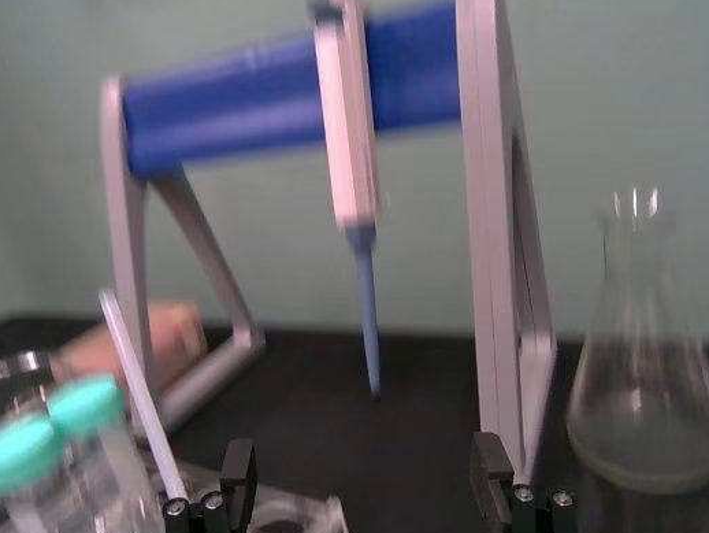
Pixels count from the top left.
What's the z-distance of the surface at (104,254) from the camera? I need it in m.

roughly 1.138 meters

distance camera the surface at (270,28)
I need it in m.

roughly 0.749 meters

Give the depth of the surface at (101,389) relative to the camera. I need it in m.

roughly 0.264 meters

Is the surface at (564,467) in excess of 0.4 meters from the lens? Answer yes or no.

no

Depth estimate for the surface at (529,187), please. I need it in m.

roughly 0.348 meters

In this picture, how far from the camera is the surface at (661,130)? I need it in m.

roughly 0.592 meters

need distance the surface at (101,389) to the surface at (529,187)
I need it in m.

roughly 0.276 meters

